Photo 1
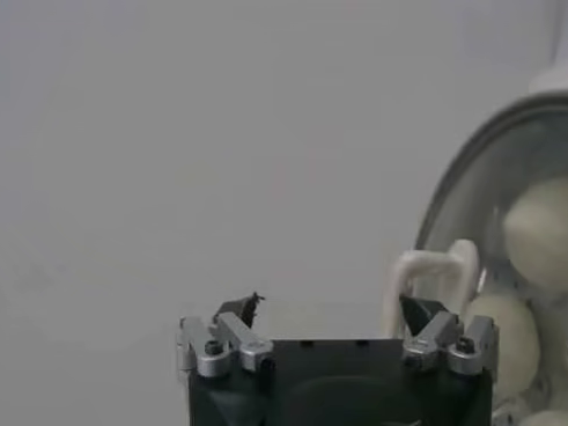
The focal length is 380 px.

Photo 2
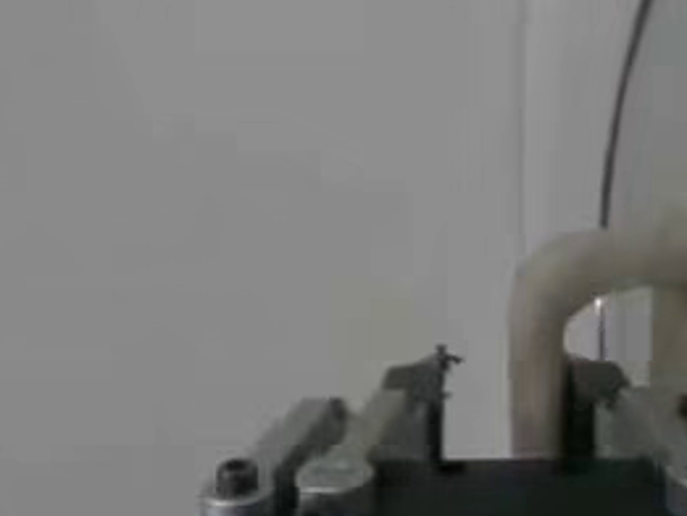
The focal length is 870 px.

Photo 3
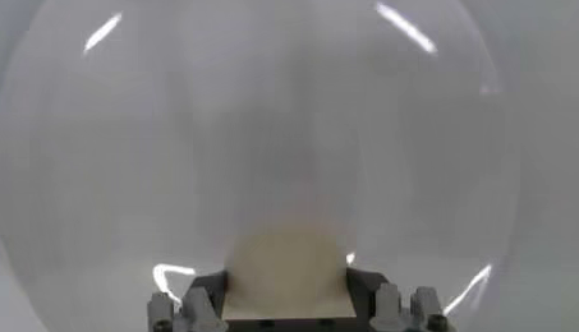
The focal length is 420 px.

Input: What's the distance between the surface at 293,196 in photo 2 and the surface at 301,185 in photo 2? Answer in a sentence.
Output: My estimate is 0.7 cm.
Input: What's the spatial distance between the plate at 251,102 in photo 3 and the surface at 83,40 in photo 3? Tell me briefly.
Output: Somewhere around 10.6 cm.
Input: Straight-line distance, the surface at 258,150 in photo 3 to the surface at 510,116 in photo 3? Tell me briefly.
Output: ~16.1 cm
